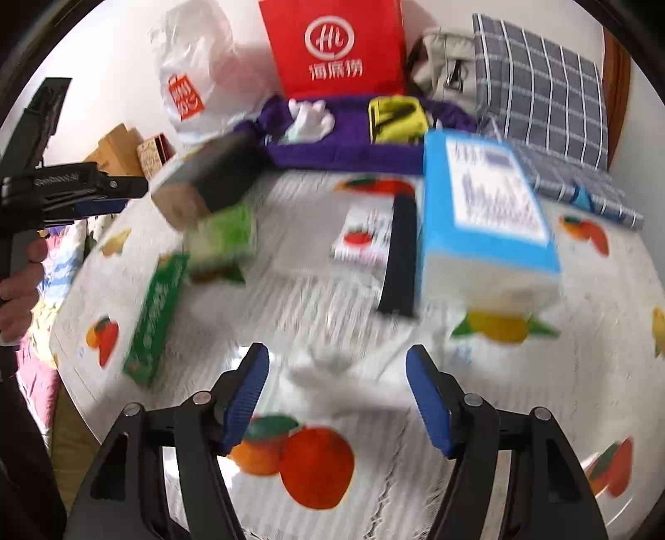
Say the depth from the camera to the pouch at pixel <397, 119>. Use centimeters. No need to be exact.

27

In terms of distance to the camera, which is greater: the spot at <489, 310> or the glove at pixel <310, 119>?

glove at pixel <310, 119>

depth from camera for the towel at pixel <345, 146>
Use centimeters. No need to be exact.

25

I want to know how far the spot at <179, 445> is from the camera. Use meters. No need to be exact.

0.05

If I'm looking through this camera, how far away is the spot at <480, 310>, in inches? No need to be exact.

6

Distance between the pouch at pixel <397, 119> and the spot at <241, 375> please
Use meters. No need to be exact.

0.32

